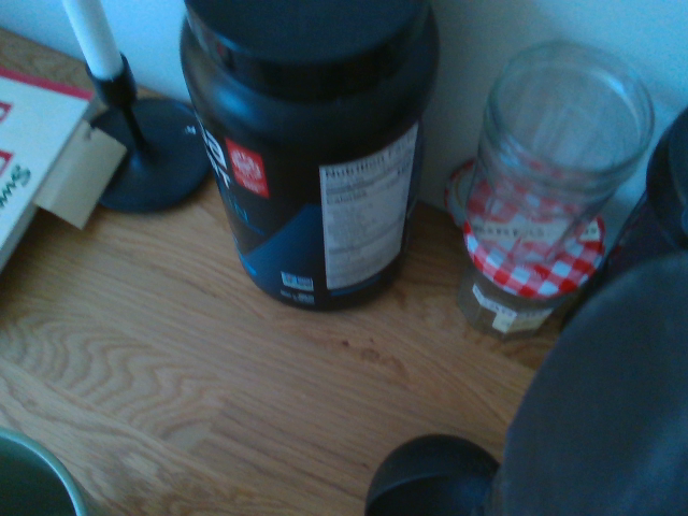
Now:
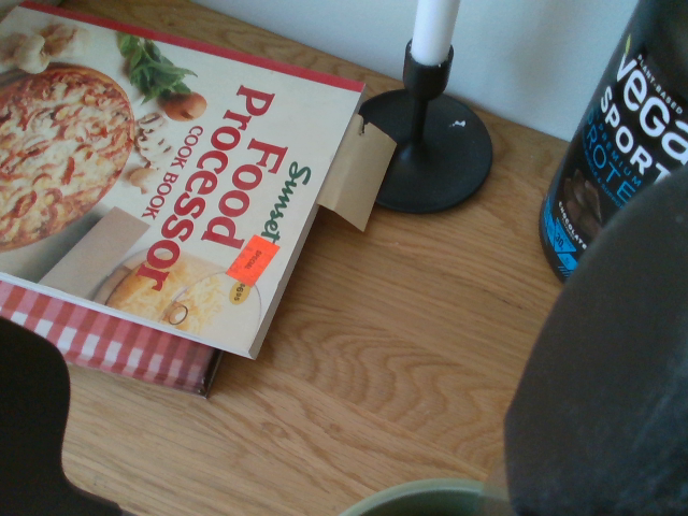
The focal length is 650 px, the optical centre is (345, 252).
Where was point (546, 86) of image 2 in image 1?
hidden
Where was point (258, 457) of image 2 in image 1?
out of view
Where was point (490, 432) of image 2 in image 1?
[165, 404]
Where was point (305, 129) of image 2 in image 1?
[33, 138]
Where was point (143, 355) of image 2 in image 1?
out of view
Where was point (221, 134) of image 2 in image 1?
out of view
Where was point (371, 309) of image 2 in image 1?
[82, 298]
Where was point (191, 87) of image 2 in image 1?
out of view
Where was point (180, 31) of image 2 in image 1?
out of view
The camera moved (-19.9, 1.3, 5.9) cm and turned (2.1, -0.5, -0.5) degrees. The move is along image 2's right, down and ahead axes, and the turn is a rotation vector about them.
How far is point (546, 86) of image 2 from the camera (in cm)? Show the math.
Match in image 1: hidden, so can't triangulate
Depth by eye: about 43.9 cm
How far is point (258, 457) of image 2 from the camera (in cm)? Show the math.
Match in image 1: out of view, so can't triangulate
Depth by eye: about 36.4 cm
